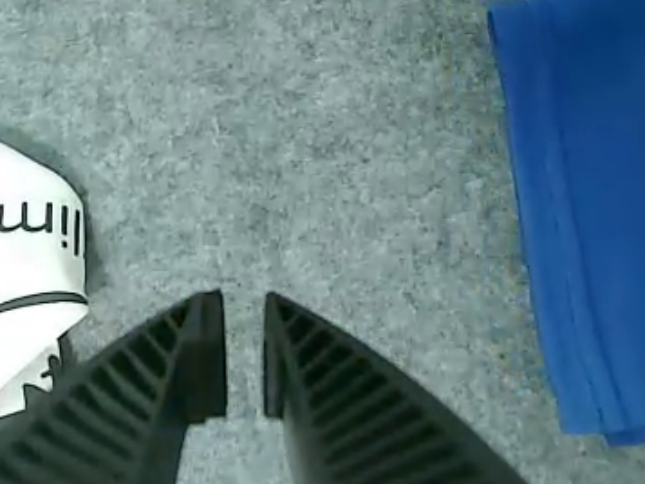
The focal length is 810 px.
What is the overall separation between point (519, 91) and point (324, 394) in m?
0.196

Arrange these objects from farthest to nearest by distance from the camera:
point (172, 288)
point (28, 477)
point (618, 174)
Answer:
1. point (172, 288)
2. point (618, 174)
3. point (28, 477)

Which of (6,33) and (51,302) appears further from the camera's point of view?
(6,33)

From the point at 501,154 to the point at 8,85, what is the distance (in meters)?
0.191

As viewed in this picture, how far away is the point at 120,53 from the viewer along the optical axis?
0.306m

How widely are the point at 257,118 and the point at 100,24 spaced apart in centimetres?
7.4

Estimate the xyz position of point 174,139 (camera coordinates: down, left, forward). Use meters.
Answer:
(-0.039, 0.056, 0.304)

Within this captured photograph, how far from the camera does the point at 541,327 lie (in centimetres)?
27.9

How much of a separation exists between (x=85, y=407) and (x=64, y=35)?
241 millimetres

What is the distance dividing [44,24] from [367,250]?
155 millimetres

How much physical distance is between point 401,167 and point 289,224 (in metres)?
0.046

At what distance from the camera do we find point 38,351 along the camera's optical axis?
0.285m

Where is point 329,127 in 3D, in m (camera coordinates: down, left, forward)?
(-0.042, -0.003, 0.296)

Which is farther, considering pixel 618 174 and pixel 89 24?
pixel 89 24

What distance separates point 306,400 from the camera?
0.361ft

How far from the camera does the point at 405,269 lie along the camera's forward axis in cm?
29.3

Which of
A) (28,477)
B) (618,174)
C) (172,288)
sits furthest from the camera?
(172,288)

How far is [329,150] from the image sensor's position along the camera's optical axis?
296 millimetres

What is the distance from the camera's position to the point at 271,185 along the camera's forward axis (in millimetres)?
299

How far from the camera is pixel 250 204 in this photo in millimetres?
300

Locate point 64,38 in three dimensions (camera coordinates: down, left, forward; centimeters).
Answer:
(-8.0, 10.1, 31.0)

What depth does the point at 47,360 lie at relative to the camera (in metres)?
0.298
